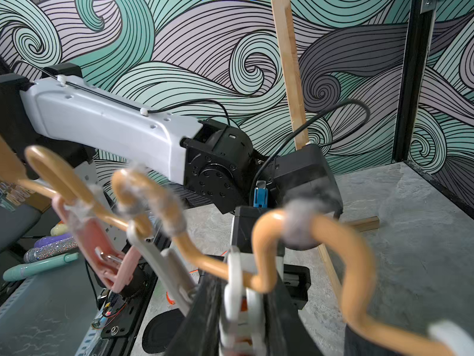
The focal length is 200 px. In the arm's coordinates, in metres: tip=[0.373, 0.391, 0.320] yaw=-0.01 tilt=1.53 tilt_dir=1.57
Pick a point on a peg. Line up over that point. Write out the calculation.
Peg: at (234, 277)
Where the gripper would land: (239, 290)
Error right in the image ~ 0.002 m
Error up in the image ~ -0.006 m (as if seen from straight overhead; perspective puts the point's pixel above the landing spot)
Image right, in the arm's axes = (cos(yaw), sin(yaw)) = (cos(-0.01), sin(-0.01)) = (1.000, -0.010)
Image up, in the arm's axes = (-sin(yaw), cos(yaw)) = (0.010, 1.000)
Move = error right * image right + error up * image up = 0.002 * (1.000, -0.010) + (-0.006) * (0.010, 1.000) = (0.002, -0.006) m
Goal = tip + move = (0.373, 0.391) + (0.002, -0.006) = (0.375, 0.385) m
Distance to move = sqrt(0.002**2 + (-0.006)**2) = 0.006 m
Lined up to begin with (within 0.02 m)? 0.006 < 0.02, so yes
